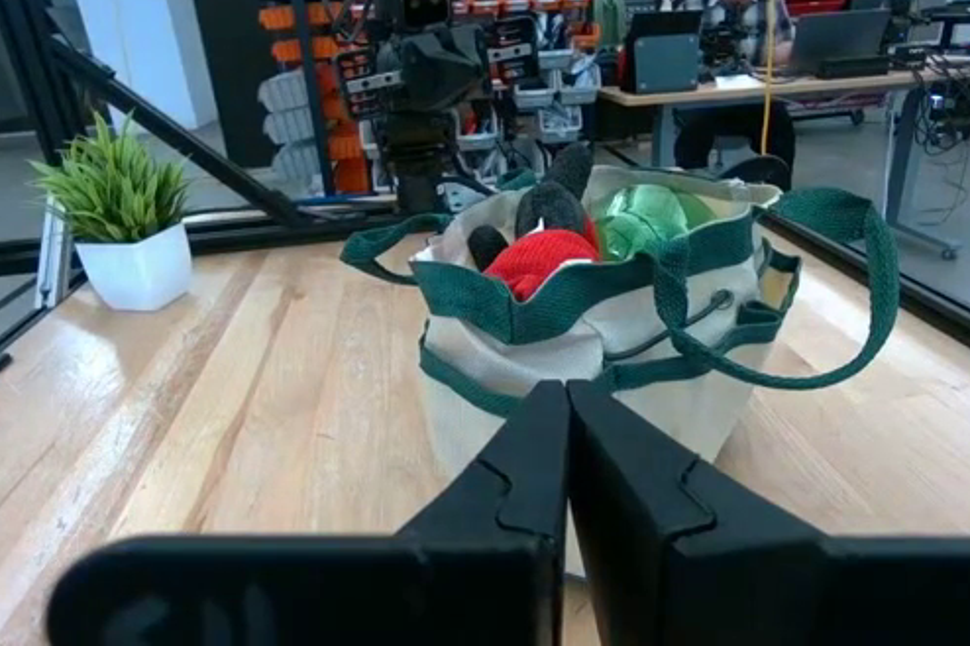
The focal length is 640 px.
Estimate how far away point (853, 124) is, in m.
4.91
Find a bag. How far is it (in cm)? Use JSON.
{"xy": [656, 323], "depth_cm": 23.7}
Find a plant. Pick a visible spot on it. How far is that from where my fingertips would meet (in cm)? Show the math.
Where the fingertips would meet: pixel (565, 406), depth ≈ 10.9 cm
Plant: pixel (118, 193), depth ≈ 52.8 cm
Ahead = object depth − fingertip depth = 52.8 − 10.9 = 41.9 cm
Right of the fingertips ≈ -33.2 cm
Down from the fingertips ≈ -10.6 cm
Distance = √(ahead² + right² + down²) = √(41.9² + (-33.2)² + (-10.6)²) = 54.5 cm
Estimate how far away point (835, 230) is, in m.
0.28
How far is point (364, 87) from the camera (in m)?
0.54
